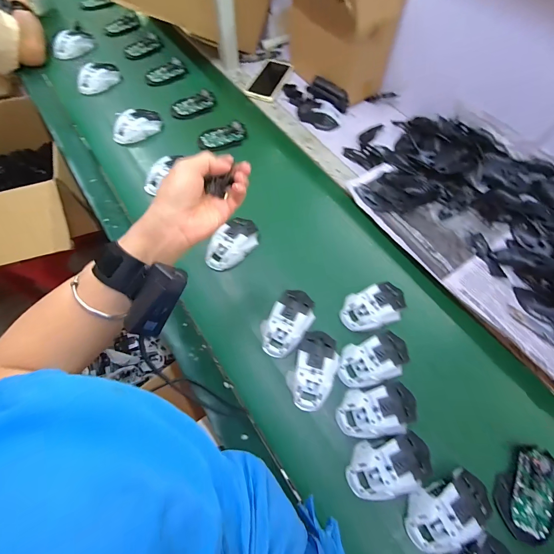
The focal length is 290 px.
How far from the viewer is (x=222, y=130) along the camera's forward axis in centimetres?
69.0

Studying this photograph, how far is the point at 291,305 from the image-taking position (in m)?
0.479

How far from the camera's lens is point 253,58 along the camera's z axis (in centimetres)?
82.3

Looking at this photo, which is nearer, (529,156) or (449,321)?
(449,321)

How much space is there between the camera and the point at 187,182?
0.289 metres

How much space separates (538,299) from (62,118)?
3.497ft

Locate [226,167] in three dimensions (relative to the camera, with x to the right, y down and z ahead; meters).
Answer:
(-0.055, -0.119, 0.320)

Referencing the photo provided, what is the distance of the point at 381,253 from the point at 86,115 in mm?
752

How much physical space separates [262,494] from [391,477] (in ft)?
0.734

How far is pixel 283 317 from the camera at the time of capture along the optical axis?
0.465 meters

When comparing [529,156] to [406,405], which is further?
[529,156]

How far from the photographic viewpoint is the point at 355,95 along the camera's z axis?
76.7 centimetres

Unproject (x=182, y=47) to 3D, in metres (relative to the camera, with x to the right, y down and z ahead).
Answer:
(-0.270, -0.657, 0.842)

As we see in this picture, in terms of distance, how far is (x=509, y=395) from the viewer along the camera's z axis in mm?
447

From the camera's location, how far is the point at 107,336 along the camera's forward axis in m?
0.319

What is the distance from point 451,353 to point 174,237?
1.507ft

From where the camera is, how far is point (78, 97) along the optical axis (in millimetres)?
738

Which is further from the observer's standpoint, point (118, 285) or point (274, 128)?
point (274, 128)

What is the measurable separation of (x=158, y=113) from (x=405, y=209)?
613mm

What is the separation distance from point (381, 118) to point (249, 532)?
32.94 inches

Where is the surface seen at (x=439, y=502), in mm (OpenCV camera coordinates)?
(203, 281, 366)

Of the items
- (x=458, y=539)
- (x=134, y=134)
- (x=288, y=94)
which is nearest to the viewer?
(x=458, y=539)

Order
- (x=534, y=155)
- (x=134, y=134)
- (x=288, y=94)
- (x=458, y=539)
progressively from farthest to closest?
(x=288, y=94)
(x=134, y=134)
(x=534, y=155)
(x=458, y=539)
